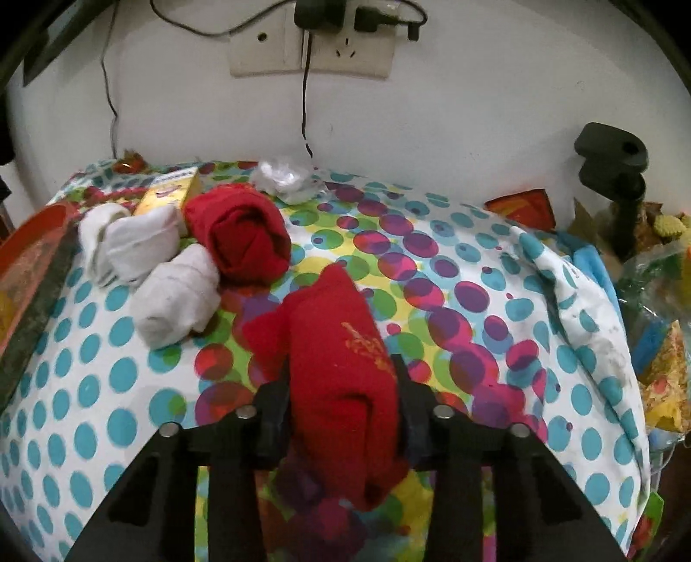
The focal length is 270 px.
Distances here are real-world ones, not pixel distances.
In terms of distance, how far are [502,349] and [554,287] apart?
0.233 ft

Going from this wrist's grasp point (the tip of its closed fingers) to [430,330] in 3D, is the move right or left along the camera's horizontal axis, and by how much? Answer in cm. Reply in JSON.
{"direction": "right", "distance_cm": 5.1}

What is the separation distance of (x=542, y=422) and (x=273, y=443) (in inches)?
6.06

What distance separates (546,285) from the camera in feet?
0.590

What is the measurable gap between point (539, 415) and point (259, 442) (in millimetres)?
136

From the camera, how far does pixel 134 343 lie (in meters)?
0.129

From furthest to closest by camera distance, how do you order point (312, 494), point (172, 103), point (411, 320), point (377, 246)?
point (172, 103)
point (377, 246)
point (411, 320)
point (312, 494)

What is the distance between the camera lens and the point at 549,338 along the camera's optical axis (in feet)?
0.482

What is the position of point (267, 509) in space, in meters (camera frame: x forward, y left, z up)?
(0.086, 0.035, -0.096)

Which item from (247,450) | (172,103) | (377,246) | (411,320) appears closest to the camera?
(247,450)

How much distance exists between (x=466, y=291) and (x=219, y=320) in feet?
0.550

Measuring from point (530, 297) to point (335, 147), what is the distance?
0.239 metres

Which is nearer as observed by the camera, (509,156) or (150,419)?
(150,419)

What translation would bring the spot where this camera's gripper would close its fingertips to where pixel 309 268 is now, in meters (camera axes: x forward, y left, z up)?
(0.051, 0.026, 0.053)

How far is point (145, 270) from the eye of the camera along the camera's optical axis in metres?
0.141

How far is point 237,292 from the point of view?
16.3cm

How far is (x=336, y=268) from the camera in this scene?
5.93 inches

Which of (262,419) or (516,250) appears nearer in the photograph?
(262,419)

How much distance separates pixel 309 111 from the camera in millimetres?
230

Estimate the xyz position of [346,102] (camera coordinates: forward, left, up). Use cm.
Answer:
(21.5, -0.1, 19.0)

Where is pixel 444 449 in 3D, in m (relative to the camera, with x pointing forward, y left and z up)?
(0.063, -0.028, -0.045)

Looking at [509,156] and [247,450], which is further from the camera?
[509,156]

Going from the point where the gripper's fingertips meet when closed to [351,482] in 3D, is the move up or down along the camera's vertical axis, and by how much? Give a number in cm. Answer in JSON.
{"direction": "down", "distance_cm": 2.4}

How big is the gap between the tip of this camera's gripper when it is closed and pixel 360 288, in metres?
0.059

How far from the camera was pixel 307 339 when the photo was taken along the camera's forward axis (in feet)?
0.309

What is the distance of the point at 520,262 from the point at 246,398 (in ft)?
0.790

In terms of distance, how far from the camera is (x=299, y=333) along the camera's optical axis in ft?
0.326
